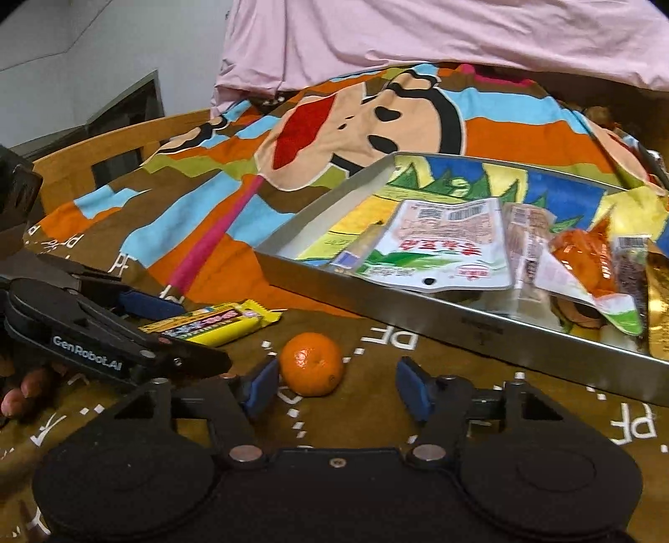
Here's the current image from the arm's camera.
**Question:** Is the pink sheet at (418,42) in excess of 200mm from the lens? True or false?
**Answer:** true

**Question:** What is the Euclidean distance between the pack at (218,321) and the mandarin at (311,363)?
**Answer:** 81mm

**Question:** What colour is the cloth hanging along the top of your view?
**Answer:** Pale pink

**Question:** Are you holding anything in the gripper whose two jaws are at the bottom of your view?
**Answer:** No, its jaws are open and not gripping anything.

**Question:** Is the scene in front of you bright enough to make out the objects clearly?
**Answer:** Yes, it's well enough lit

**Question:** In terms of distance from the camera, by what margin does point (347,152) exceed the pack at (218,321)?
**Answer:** 205mm

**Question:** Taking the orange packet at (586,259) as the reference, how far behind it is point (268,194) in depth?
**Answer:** 179mm

